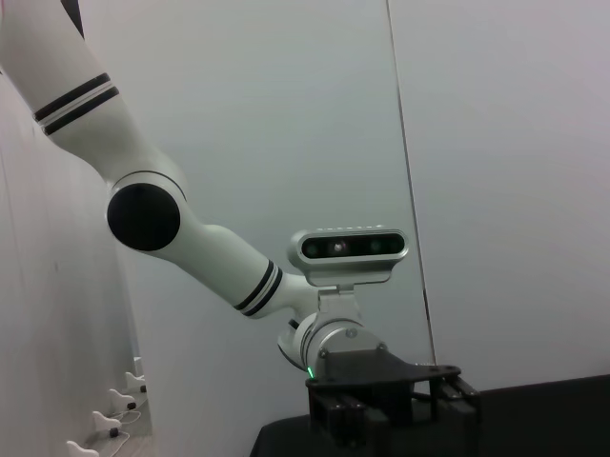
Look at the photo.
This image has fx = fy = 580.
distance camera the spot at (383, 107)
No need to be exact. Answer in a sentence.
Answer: The distance between the lens and the spot at (383, 107) is 76 centimetres.
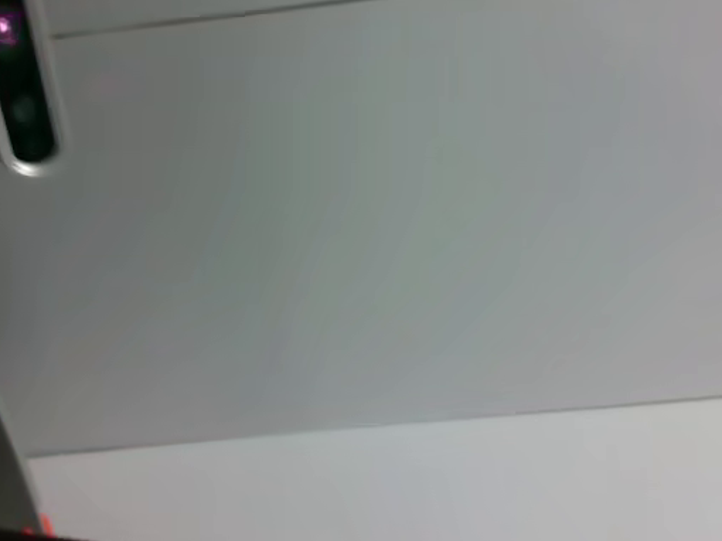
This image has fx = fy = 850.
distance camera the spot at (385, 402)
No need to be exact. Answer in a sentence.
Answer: The distance between the lens and the spot at (385, 402) is 78 centimetres.
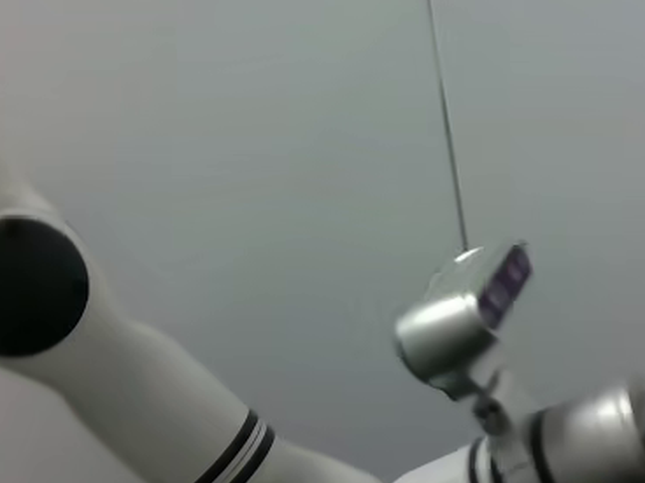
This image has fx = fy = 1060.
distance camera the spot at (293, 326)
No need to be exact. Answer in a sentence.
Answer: The distance between the lens and the spot at (293, 326) is 78 centimetres.
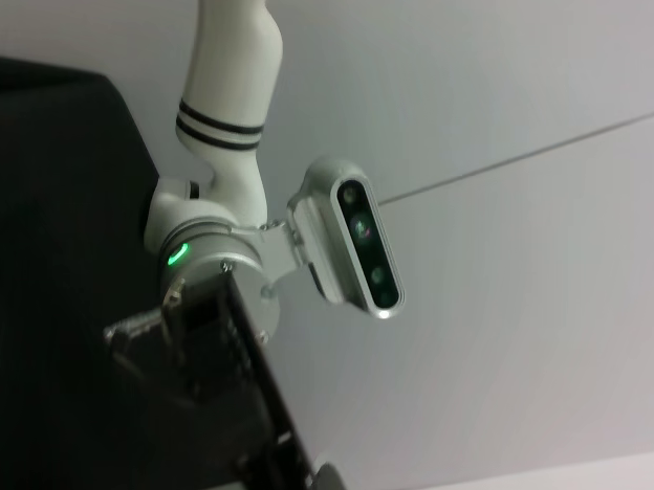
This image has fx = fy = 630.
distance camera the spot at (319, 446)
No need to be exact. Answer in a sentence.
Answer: The distance between the lens and the spot at (319, 446) is 86 centimetres.
